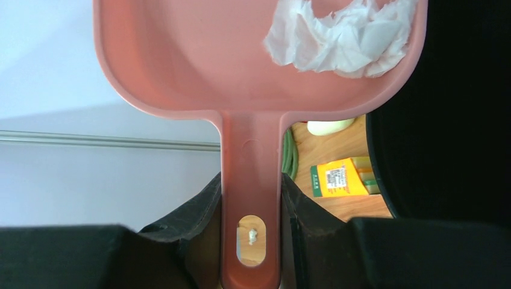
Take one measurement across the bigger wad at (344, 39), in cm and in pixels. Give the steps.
Actual size ≈ 6.4 cm
Opposite edges: (264, 39), (408, 39)
Size in pixels = 408 - 264 = 144 px
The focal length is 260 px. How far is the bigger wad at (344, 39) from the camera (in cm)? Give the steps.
Distance from the camera = focal length × actual size / size in pixels = 260 × 6.4 / 144 = 11.6 cm
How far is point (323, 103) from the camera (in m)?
0.122
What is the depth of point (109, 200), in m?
0.903
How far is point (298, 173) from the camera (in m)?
0.697
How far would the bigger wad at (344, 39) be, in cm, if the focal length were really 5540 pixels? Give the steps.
Distance from the camera = focal length × actual size / size in pixels = 5540 × 6.4 / 144 = 246.2 cm
